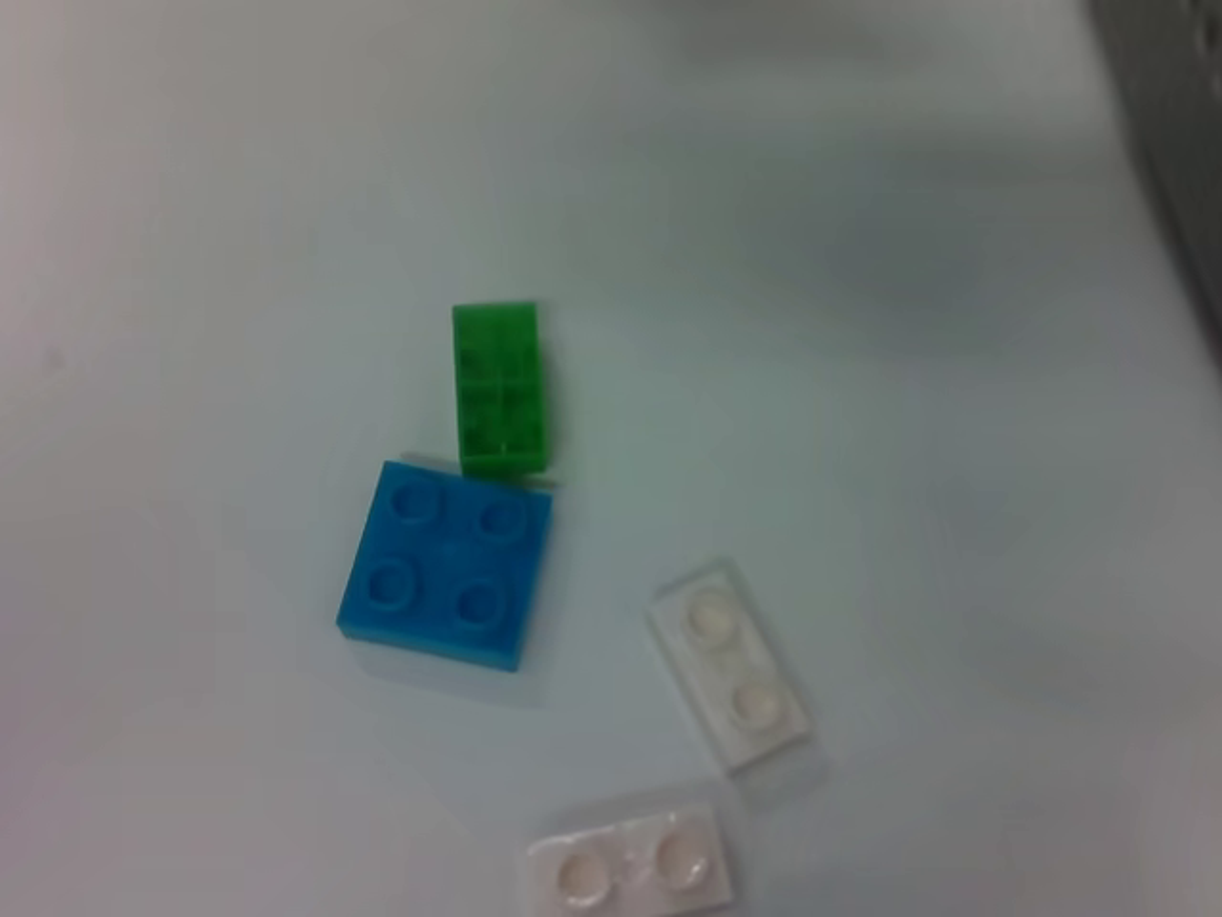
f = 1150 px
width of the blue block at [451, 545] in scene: 3.0cm
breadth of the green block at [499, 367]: 1.5cm
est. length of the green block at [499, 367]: 3.3cm
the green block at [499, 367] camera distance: 21.1cm
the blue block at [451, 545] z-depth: 19.8cm
